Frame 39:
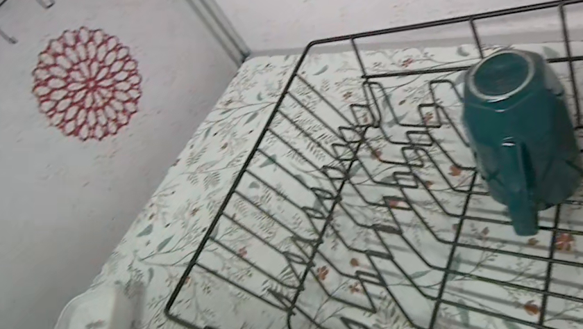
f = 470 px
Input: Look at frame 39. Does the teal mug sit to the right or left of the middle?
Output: right
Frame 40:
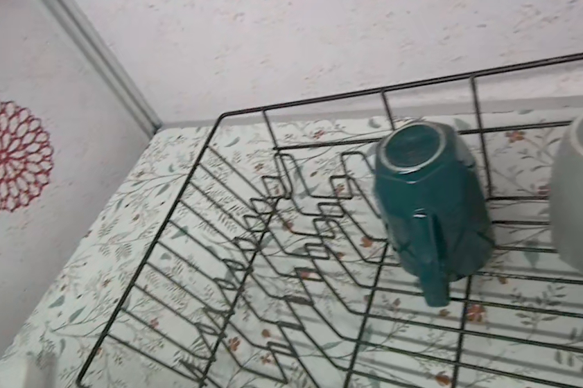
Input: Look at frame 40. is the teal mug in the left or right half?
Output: right
